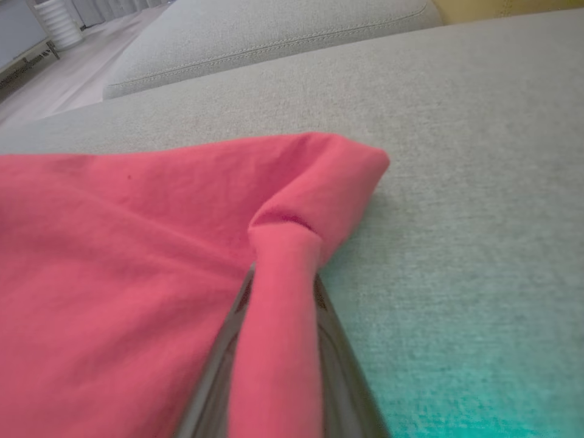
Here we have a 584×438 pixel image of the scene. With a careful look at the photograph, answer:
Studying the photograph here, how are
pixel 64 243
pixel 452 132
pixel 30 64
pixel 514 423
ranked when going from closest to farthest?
1. pixel 514 423
2. pixel 64 243
3. pixel 452 132
4. pixel 30 64

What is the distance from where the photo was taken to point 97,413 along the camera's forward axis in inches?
2.53

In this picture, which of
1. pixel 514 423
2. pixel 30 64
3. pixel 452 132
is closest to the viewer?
pixel 514 423

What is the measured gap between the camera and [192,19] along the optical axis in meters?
0.512

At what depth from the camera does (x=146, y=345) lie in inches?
2.96

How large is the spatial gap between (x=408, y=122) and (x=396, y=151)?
0.073 feet

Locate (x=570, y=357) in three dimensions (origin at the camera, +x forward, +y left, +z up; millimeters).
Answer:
(72, -69, -34)

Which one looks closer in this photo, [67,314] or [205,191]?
[67,314]

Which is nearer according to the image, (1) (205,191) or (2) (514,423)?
(2) (514,423)

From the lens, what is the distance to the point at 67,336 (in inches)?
3.04

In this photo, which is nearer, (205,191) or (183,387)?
(183,387)

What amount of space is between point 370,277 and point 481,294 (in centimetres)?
3.1

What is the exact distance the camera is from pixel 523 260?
0.090 meters

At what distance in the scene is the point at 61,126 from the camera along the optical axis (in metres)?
0.268

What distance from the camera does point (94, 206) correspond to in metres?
0.102

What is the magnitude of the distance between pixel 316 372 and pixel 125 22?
379.3 centimetres

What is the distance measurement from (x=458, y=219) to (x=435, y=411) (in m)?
0.062

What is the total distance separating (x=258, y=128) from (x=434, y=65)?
4.41 inches

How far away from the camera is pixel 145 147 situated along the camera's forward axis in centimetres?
18.6

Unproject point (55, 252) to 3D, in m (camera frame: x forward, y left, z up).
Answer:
(0.095, 0.079, -0.011)

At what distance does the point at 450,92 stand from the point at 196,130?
0.142 metres

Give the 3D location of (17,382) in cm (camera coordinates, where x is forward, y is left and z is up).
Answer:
(7.2, 7.4, -4.4)

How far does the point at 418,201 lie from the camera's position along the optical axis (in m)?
0.113
